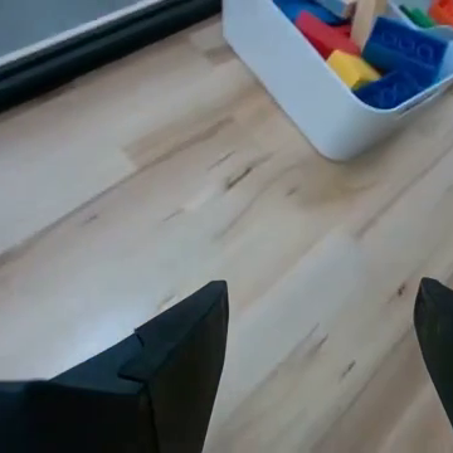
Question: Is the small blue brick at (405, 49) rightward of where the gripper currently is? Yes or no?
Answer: yes

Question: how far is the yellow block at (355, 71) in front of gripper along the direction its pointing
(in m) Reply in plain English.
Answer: For the fingertips to be even with the yellow block at (355, 71), the arm must advance 0.229 meters.

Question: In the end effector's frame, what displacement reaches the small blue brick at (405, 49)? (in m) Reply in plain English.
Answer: The fingertips will meet the small blue brick at (405, 49) after a gripper-frame move of 0.091 meters to the right, 0.082 meters up and 0.270 meters forward.

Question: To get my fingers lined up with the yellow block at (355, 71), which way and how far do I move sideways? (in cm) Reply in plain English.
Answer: In the left-right direction, the yellow block at (355, 71) is displaced from the claw by 4.4 centimeters to the right.

